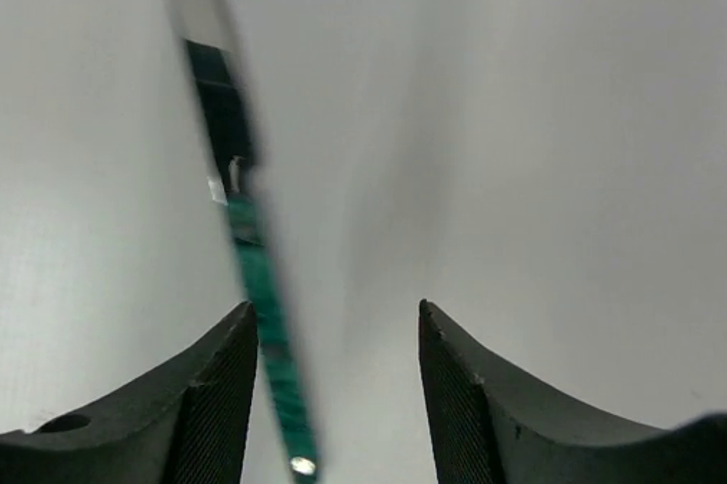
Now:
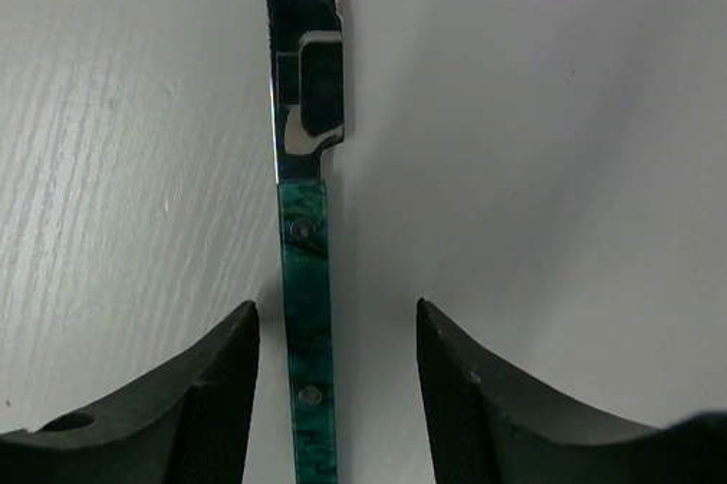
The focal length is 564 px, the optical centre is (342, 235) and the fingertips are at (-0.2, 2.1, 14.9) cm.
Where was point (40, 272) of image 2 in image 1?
[34, 296]
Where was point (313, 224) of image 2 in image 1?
[252, 226]
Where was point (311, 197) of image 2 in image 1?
[243, 206]
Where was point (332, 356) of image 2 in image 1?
[285, 320]
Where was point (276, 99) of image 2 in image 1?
[213, 143]
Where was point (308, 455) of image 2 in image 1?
[282, 401]
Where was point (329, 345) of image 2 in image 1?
[280, 307]
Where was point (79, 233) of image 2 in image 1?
[64, 262]
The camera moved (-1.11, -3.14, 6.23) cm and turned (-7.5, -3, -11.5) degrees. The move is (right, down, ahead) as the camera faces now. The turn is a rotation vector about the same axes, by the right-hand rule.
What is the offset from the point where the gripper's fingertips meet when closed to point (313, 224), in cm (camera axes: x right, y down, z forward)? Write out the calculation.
In image 1: (252, 226)
Lens distortion: small
With the camera's turn undone = (252, 226) rotated by (7.5, 3, 11.5) degrees = (292, 137)
Disparity in y = 137 - 224 = -87 px
Pixels from centre = 137 - 235 = -98 px
Depth = (focal length * move down - pixels from centre * move ahead) / disparity = (564 * (-3.14) - (-98) * 6.23) / (-87) = (-1770.96 - (-610.54)) / (-87) = -1160.42 / (-87) = 13.3 cm
Right of the camera = (x - centre x) * depth / focal length = (313 - 342) * 13.3 / 564 = -0.7 cm
Down from the camera = (y - centre y) * depth / focal length = (224 - 235) * 13.3 / 564 = -0.3 cm
From the fingertips = (right, down, depth) - fingertips = (-0.7, -0.3, 13.3) - (-0.2, 2.1, 14.9) = (-0.5, -2.4, -1.6) cm
Between the fingers? no
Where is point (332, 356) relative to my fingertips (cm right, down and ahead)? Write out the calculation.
In image 1: (285, 320)
Lens distortion: small
With the camera's turn undone = (285, 320) rotated by (7.5, 3, 11.5) degrees = (307, 236)
Disparity in y = 236 - 356 = -120 px
Pixels from centre = 236 - 235 = 1 px
Depth = (focal length * move down - pixels from centre * move ahead) / disparity = (564 * (-3.14) - 1 * 6.23) / (-120) = (-1770.96 - 6.23) / (-120) = -1777.19 / (-120) = 14.8 cm
Right of the camera = (x - centre x) * depth / focal length = (332 - 342) * 14.8 / 564 = -0.3 cm
Down from the camera = (y - centre y) * depth / focal length = (356 - 235) * 14.8 / 564 = 3.2 cm
From the fingertips = (right, down, depth) - fingertips = (-0.3, 3.2, 14.8) - (-0.2, 2.1, 14.9) = (-0.1, 1.1, -0.1) cm
Between the fingers? yes
